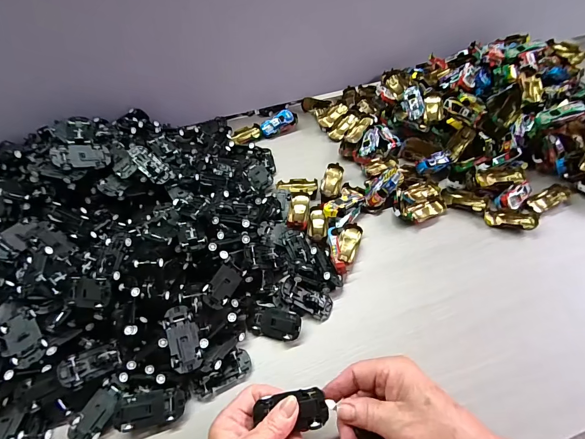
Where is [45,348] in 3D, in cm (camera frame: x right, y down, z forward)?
(-24.8, 13.0, 34.2)

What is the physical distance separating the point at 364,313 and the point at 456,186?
234mm

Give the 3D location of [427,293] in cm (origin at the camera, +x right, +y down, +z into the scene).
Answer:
(17.1, 9.2, 41.6)

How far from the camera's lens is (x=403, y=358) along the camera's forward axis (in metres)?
0.28

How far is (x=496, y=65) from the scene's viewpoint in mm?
493

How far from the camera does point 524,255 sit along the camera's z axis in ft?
1.42

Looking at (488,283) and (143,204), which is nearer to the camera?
(488,283)

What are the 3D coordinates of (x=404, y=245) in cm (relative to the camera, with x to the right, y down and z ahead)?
(15.3, 3.5, 44.9)

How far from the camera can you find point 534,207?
462mm

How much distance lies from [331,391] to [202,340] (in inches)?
5.77

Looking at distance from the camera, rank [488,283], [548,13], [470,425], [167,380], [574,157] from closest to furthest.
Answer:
[470,425] → [167,380] → [488,283] → [574,157] → [548,13]

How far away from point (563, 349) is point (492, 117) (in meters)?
0.32

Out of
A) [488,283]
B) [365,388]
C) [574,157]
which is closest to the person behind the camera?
[365,388]

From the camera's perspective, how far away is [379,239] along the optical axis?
45.4cm

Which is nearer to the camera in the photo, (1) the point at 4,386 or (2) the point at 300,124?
(1) the point at 4,386

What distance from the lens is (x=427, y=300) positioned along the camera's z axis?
0.41 m

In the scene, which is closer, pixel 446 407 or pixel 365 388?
pixel 446 407

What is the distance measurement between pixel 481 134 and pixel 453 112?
0.05m

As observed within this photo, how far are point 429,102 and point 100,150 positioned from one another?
0.50 metres

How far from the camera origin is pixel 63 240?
41.7 cm

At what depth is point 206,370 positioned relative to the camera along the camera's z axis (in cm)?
34.6

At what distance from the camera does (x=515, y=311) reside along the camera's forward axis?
1.312 ft

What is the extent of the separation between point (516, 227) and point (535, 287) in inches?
3.21
